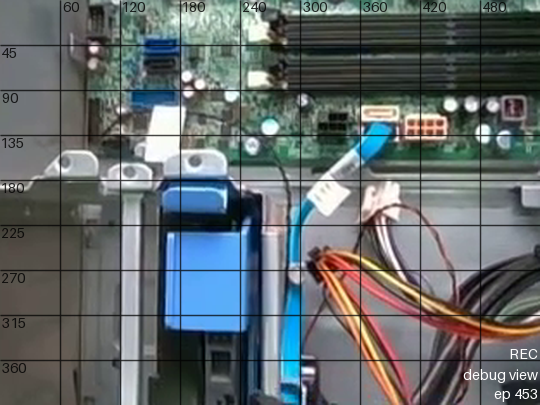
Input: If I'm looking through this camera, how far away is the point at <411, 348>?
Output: 13.0 inches
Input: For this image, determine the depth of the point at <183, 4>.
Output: 13.1 inches
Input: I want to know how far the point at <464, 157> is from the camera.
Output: 12.9 inches
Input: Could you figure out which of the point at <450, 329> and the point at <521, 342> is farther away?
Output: The point at <521, 342>
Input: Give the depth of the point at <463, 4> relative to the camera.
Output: 12.9 inches
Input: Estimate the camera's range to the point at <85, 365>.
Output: 13.5 inches
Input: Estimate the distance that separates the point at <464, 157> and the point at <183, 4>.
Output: 6.1 inches
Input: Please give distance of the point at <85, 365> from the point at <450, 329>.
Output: 7.3 inches
